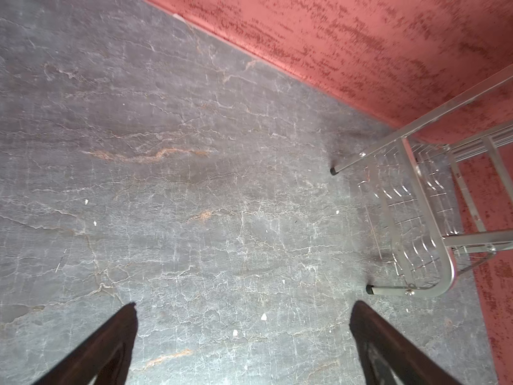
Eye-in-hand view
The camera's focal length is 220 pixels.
How far are the gripper fingertips from the steel bar near (461, 100)? Tell me briefly. Answer: Measured from the fingertips, the steel bar near (461, 100) is 35.8cm away.
